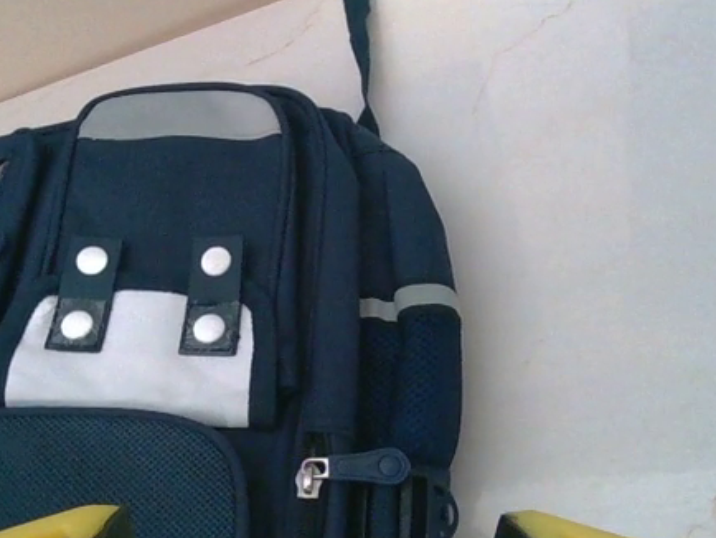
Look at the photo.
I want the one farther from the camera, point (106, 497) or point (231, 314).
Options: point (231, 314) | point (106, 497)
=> point (231, 314)
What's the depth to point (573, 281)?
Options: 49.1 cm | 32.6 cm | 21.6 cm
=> 32.6 cm
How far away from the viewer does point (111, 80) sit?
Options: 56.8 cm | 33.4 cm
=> 56.8 cm
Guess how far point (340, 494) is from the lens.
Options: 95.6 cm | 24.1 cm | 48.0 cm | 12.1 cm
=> 24.1 cm
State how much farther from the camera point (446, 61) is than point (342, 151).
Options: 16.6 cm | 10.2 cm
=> 10.2 cm
